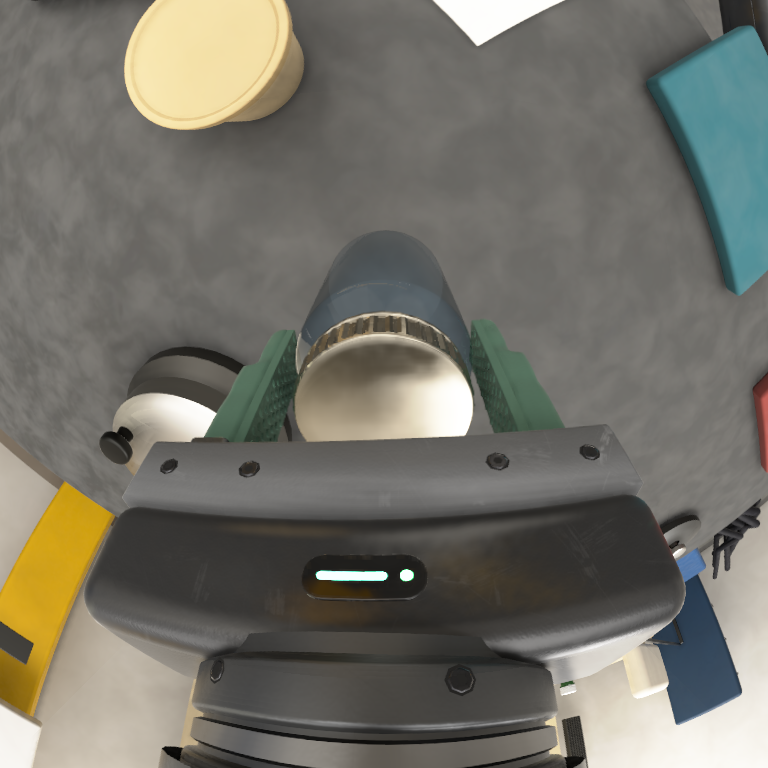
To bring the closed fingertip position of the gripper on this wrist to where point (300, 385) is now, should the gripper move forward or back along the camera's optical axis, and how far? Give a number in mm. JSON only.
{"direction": "back", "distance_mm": 39}

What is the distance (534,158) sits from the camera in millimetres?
239

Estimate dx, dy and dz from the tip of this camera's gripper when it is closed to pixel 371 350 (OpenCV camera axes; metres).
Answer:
(-0.004, 0.007, -0.047)

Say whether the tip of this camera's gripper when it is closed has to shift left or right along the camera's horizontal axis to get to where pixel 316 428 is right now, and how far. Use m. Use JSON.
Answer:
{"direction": "left", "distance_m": 0.024}

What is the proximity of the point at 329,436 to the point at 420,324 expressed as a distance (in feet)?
0.172

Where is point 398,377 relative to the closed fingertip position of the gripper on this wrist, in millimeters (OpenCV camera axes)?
(5, 16, -41)

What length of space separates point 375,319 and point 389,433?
1.64 inches

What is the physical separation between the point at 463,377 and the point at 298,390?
2.18 inches

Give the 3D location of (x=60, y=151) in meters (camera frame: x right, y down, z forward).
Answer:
(-0.308, -0.221, 0.212)

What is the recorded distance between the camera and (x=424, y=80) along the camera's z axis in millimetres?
209

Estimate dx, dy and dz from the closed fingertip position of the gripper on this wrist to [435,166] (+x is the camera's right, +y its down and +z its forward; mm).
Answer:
(39, -145, 85)

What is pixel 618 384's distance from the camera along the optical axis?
35.6cm

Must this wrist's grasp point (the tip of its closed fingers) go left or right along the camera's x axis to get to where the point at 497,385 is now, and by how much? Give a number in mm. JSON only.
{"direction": "right", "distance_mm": 37}

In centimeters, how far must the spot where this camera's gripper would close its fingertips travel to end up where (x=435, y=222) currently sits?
15.9

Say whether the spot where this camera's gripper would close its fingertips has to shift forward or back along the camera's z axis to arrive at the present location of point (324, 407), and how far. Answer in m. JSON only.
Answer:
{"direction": "back", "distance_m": 0.034}

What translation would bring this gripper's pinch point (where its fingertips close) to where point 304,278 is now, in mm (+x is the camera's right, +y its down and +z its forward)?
(-66, -70, 137)

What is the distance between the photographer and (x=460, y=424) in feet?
0.436

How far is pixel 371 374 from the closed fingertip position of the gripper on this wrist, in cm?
4.4

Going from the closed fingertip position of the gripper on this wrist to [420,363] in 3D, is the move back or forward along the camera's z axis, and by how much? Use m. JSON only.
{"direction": "back", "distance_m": 0.044}

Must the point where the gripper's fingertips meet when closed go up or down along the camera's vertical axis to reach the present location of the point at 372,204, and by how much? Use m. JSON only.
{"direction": "up", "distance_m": 0.120}
